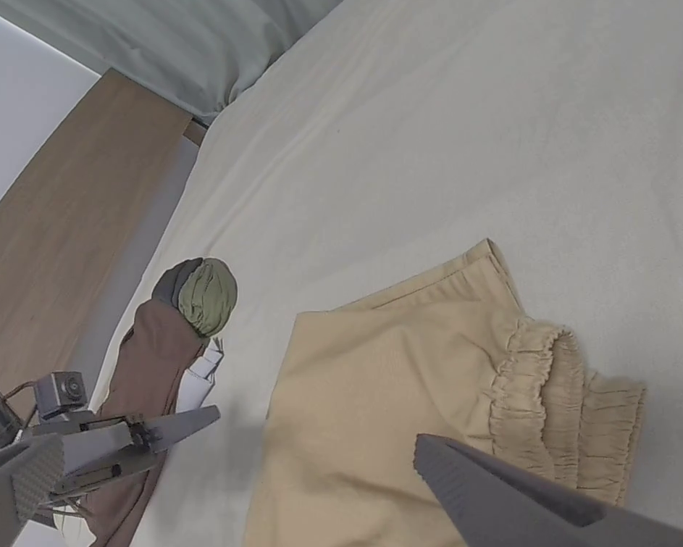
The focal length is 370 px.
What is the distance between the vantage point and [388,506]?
0.676 feet

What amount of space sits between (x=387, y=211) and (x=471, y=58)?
0.215 metres

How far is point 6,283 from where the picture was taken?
0.731 m

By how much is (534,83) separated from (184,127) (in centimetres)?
130.7

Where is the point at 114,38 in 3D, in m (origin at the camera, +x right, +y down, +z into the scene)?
(-0.791, -0.883, 1.058)

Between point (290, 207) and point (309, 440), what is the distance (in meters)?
0.360

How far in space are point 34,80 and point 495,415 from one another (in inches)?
61.42

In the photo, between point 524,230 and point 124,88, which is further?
point 124,88

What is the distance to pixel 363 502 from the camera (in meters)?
0.213

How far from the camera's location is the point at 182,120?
4.267 feet

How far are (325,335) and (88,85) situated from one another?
4.635 feet

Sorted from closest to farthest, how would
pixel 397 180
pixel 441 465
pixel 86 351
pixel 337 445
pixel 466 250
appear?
pixel 441 465, pixel 337 445, pixel 466 250, pixel 397 180, pixel 86 351

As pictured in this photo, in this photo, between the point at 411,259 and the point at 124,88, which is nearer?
the point at 411,259

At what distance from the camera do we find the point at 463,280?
0.918 feet

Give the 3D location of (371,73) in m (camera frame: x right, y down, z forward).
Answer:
(0.061, -0.321, 0.577)

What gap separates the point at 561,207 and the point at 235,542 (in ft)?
1.276

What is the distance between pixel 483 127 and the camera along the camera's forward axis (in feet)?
1.139

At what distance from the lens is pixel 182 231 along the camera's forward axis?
904mm

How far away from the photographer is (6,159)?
81.7 centimetres

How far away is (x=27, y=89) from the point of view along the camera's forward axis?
0.909 metres

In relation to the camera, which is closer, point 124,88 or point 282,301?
point 282,301

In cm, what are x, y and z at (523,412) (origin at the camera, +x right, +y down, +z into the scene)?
(8.8, 6.4, 17.2)

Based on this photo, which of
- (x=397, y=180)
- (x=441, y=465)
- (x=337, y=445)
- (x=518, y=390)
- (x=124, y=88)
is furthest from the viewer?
(x=124, y=88)
